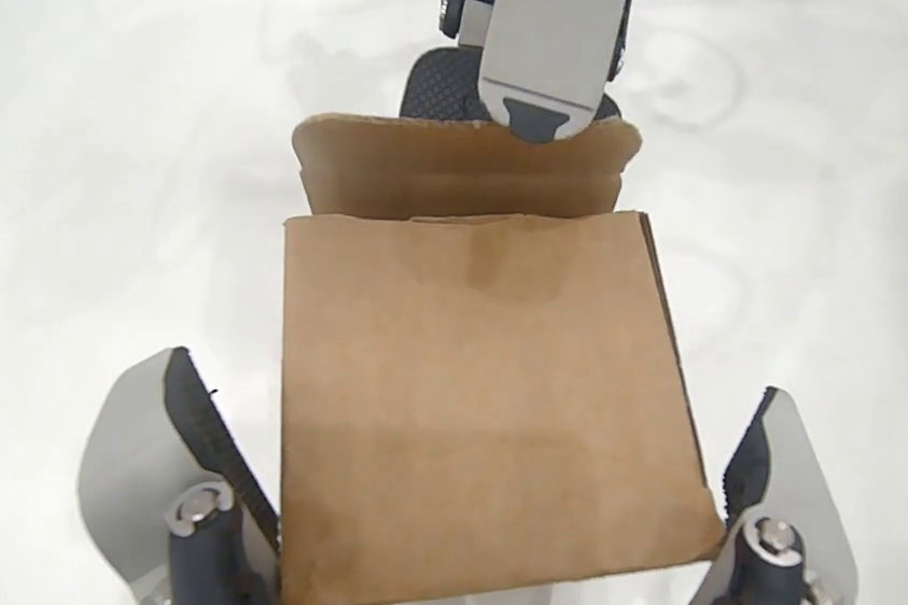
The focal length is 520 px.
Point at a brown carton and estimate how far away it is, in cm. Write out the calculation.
Location: (485, 405)
Edges: (283, 369), (668, 320)
Size in the image = √((668 - 283)² + (369 - 320)²) = 388 px
Actual size ≈ 8.2 cm
Distance from the camera = focal length · actual size / size in the image = 520 · 8.2 / 388 = 11.0 cm
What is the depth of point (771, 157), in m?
0.24
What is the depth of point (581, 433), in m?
0.10
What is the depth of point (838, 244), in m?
0.23
